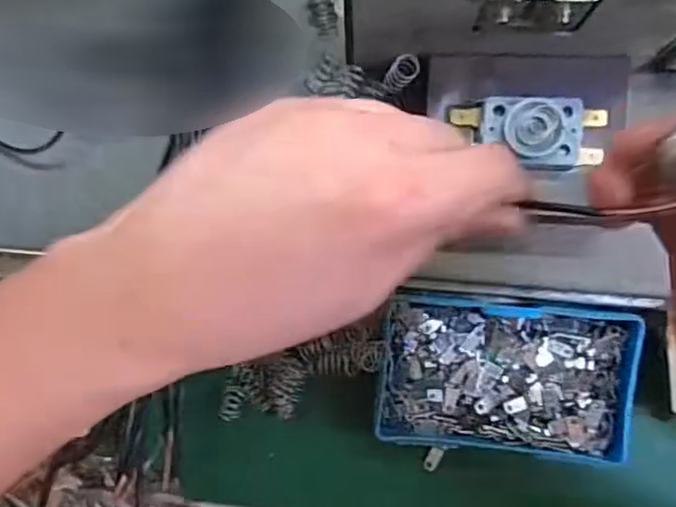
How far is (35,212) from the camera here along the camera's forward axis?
293 mm

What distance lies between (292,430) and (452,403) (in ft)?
0.292

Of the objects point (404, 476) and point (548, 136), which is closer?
point (548, 136)

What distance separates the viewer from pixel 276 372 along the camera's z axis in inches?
12.09

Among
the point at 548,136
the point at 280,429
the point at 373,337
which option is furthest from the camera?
the point at 280,429

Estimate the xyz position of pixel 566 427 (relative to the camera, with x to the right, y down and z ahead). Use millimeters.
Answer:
(107, 84, 294)

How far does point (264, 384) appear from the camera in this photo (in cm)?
30.6

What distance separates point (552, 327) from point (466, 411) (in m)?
0.059

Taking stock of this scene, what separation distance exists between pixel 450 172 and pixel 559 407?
0.569 ft

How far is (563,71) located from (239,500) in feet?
0.846

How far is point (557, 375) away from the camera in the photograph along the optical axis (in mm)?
300

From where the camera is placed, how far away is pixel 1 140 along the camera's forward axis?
29.1cm

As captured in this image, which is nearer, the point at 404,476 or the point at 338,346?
the point at 338,346

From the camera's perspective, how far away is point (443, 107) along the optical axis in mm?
267

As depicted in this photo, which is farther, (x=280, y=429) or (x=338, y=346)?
(x=280, y=429)

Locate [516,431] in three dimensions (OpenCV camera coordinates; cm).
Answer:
(8.5, 8.7, 29.7)

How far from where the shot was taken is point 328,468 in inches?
13.17

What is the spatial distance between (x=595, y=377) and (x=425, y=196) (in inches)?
6.91

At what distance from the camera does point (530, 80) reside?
270mm

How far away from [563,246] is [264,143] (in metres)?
0.173

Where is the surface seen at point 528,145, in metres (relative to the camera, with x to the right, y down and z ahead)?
(0.074, -0.041, 0.250)

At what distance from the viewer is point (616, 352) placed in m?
0.295

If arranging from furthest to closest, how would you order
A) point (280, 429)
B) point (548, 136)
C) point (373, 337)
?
point (280, 429) → point (373, 337) → point (548, 136)
